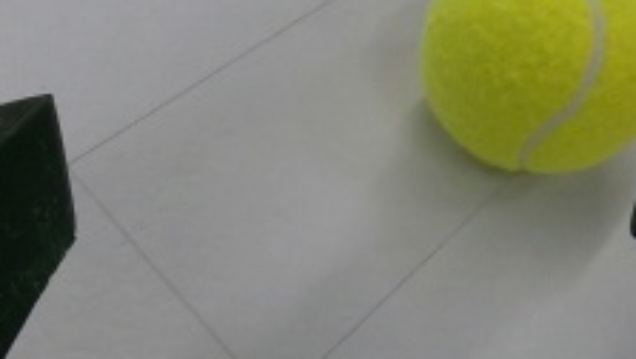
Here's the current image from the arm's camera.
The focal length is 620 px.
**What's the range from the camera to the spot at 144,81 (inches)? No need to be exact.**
about 8 in

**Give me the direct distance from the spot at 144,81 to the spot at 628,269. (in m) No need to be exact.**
about 0.16 m

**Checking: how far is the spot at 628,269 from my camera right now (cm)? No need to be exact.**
about 17 cm

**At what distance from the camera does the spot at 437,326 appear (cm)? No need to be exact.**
about 16 cm

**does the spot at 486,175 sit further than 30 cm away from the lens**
no

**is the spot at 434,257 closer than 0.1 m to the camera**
no

